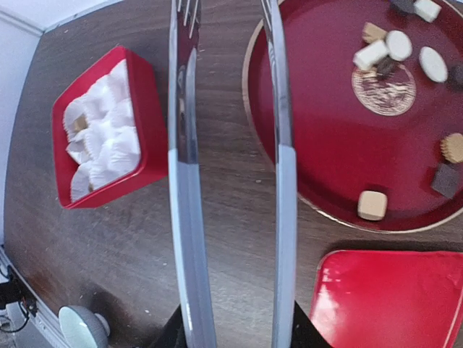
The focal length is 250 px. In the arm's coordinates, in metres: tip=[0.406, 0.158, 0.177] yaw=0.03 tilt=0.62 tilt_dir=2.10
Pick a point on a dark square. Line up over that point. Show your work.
Dark square: at (445, 181)
Going straight down, the gripper lands at: (239, 304)
Gap right in the picture: about 0.164 m
Gap up in the picture: about 0.052 m
Picture right, in the arm's axes = (cos(yaw), sin(yaw)) = (cos(0.03), sin(0.03)) = (1.000, 0.030)
Picture up, in the arm's axes = (-sin(yaw), cos(yaw)) = (-0.030, 1.000)
Move = gap right * picture right + gap up * picture up = 0.164 * (1.000, 0.030) + 0.052 * (-0.030, 1.000) = (0.162, 0.057) m
New position = tip + move = (0.406, 0.158) + (0.162, 0.057) = (0.568, 0.215) m
Length of the move = sqrt(0.162^2 + 0.057^2) = 0.172 m
Already lined up (within 0.02 m)? 0.172 >= 0.02, so no
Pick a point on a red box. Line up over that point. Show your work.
Red box: at (152, 170)
Going straight down, the gripper lands at: (239, 304)
Gap right in the picture: about -0.143 m
Gap up in the picture: about 0.080 m
Picture right, in the arm's axes = (cos(yaw), sin(yaw)) = (cos(0.03), sin(0.03)) = (1.000, 0.030)
Picture up, in the arm's axes = (-sin(yaw), cos(yaw)) = (-0.030, 1.000)
Move = gap right * picture right + gap up * picture up = -0.143 * (1.000, 0.030) + 0.080 * (-0.030, 1.000) = (-0.145, 0.076) m
New position = tip + move = (0.406, 0.158) + (-0.145, 0.076) = (0.261, 0.234) m
Length of the move = sqrt((-0.145)^2 + 0.076^2) = 0.164 m
Already lined up (within 0.02 m)? 0.164 >= 0.02, so no
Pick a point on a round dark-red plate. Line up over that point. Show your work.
Round dark-red plate: at (369, 134)
Going straight down, the gripper lands at: (239, 304)
Gap right in the picture: about 0.088 m
Gap up in the picture: about 0.105 m
Picture right, in the arm's axes = (cos(yaw), sin(yaw)) = (cos(0.03), sin(0.03)) = (1.000, 0.030)
Picture up, in the arm's axes = (-sin(yaw), cos(yaw)) = (-0.030, 1.000)
Move = gap right * picture right + gap up * picture up = 0.088 * (1.000, 0.030) + 0.105 * (-0.030, 1.000) = (0.085, 0.108) m
New position = tip + move = (0.406, 0.158) + (0.085, 0.108) = (0.491, 0.266) m
Length of the move = sqrt(0.085^2 + 0.108^2) = 0.137 m
Already lined up (within 0.02 m)? 0.137 >= 0.02, so no
